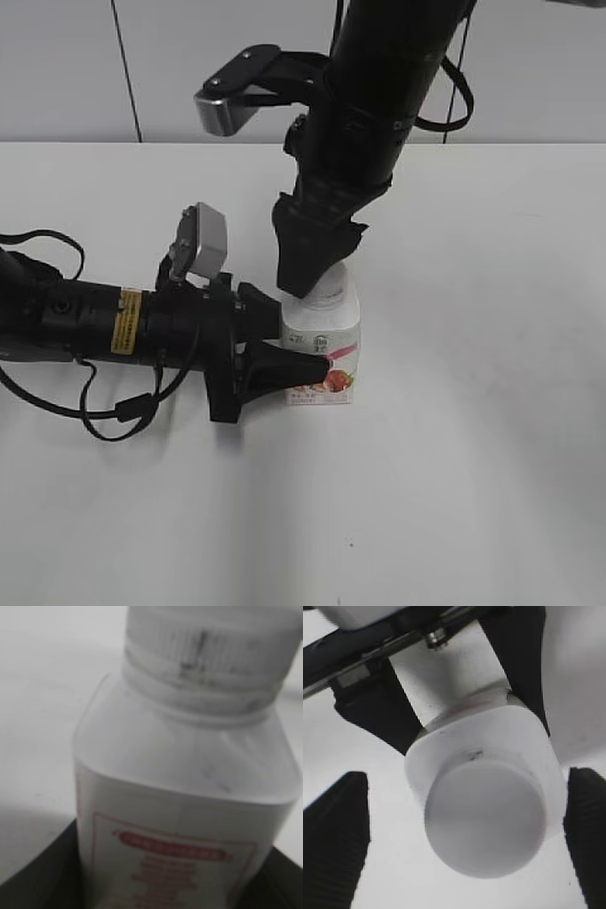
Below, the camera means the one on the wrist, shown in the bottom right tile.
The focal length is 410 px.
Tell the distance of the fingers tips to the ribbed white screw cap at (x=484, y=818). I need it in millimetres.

11 mm

